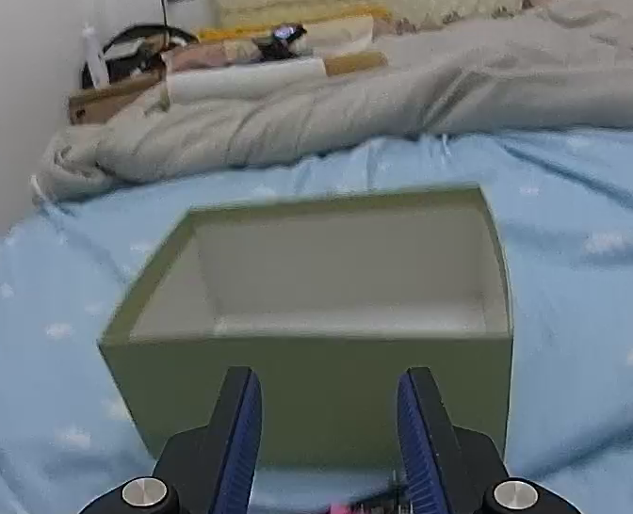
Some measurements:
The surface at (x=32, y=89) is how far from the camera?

The surface at (x=32, y=89) sits 61.1 in from the camera.

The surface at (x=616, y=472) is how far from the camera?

The surface at (x=616, y=472) sits 11.9 in from the camera.

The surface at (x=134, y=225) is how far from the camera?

The surface at (x=134, y=225) sits 30.2 in from the camera.

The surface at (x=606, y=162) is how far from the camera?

The surface at (x=606, y=162) sits 26.1 in from the camera.

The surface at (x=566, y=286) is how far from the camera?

The surface at (x=566, y=286) sits 18.7 in from the camera.

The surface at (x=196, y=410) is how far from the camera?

The surface at (x=196, y=410) sits 13.8 in from the camera.

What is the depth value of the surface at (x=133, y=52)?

The range from the camera to the surface at (x=133, y=52) is 72.5 in.

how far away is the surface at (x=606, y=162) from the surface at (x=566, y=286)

The actual distance between the surface at (x=566, y=286) and the surface at (x=606, y=162) is close to 10.9 in.

